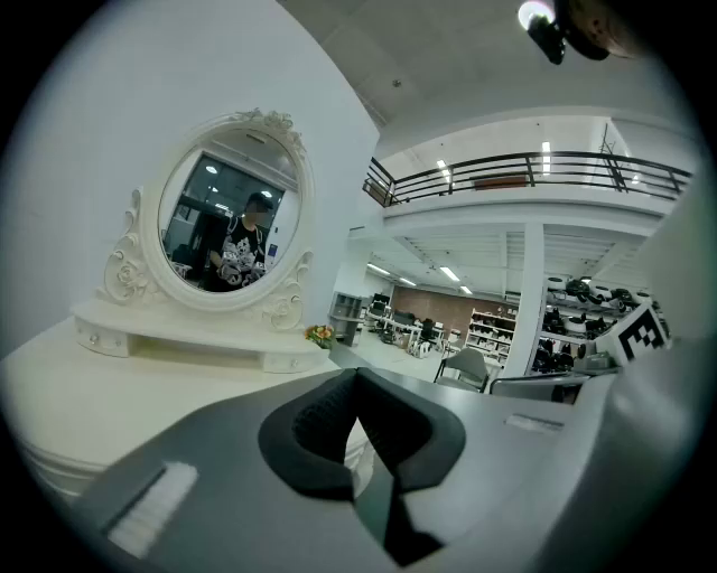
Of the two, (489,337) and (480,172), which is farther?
(489,337)

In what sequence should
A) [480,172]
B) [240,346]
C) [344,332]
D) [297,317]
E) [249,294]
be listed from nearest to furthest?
[240,346], [249,294], [297,317], [480,172], [344,332]

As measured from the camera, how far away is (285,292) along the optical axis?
55.7cm

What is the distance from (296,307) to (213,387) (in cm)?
36.2

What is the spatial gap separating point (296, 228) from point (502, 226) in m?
2.407

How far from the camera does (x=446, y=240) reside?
309.3 centimetres

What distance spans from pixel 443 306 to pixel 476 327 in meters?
1.427

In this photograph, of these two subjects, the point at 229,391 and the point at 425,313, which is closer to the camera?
the point at 229,391

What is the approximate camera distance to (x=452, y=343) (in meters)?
4.624

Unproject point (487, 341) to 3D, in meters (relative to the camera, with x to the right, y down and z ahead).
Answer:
(4.229, 1.844, 4.611)

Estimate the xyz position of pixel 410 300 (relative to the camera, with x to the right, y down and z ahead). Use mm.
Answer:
(1647, 467, 5244)

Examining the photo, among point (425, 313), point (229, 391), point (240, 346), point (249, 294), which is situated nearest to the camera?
point (229, 391)

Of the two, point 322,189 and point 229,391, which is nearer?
point 229,391

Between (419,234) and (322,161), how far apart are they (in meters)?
2.640

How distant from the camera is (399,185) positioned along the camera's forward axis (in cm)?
320.1

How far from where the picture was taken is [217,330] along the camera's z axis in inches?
15.62

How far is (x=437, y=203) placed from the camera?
2.293 m

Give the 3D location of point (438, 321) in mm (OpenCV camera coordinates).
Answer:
(2437, 1102, 4833)

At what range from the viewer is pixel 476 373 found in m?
1.458

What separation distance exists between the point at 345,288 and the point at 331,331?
3537 millimetres

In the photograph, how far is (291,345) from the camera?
49.3 cm

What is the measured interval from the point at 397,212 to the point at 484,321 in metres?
4.571

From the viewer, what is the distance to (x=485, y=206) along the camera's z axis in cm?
181.9
